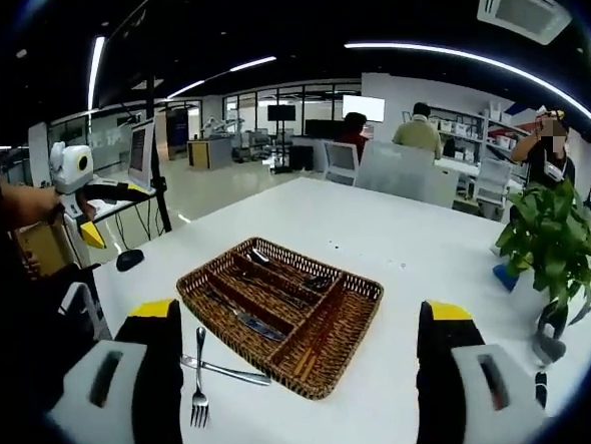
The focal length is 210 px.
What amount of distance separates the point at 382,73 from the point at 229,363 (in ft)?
20.624

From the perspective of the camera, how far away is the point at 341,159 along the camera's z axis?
219.5 centimetres

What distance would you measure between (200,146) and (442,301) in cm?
578.1

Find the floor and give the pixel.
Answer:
(215,191)

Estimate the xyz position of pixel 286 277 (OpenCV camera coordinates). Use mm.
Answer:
(-20, 128, 481)

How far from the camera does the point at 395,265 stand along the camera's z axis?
0.523 meters

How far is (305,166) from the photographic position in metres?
5.015

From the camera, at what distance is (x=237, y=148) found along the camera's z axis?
5.790m

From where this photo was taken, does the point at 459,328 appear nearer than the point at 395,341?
Yes

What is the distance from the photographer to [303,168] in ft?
16.584

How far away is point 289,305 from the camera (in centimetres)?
40.5

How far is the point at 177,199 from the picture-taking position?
10.988 feet

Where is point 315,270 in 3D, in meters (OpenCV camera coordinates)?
(0.044, 0.110, 0.473)

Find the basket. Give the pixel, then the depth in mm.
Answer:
[351, 327], 352 mm

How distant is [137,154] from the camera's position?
24.73 inches

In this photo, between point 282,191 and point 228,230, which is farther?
point 282,191

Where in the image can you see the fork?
(199, 382)

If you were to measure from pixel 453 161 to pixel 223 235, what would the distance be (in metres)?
3.626

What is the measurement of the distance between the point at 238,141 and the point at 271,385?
632.6 centimetres

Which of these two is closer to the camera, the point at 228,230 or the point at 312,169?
the point at 228,230
